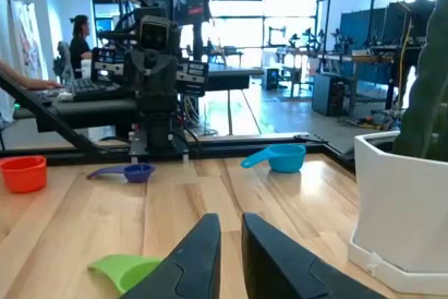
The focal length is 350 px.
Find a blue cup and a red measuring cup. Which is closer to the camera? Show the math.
Blue cup: at (283, 156), depth ≈ 66.5 cm
Red measuring cup: at (22, 169), depth ≈ 59.2 cm
Comparison: 59.2 < 66.5
Closer to the camera: red measuring cup
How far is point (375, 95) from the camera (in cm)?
567.8
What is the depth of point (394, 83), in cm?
489.6
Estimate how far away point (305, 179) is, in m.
0.653
